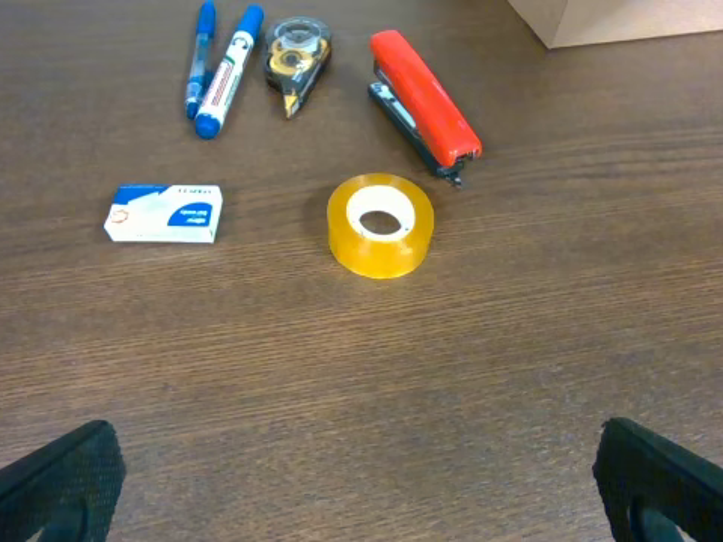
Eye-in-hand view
From the viewpoint of this photo, point (98, 73) is 33.6 cm away.
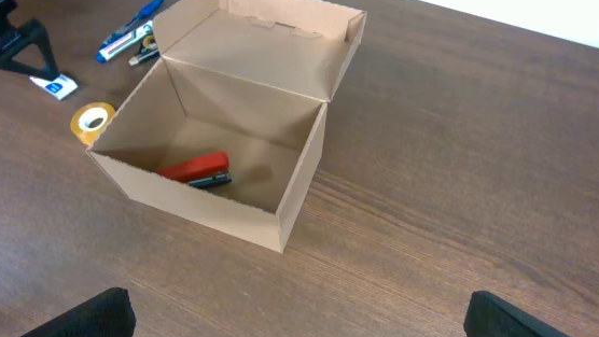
From the viewpoint of this photo, point (456, 269) is 36.6 cm away.
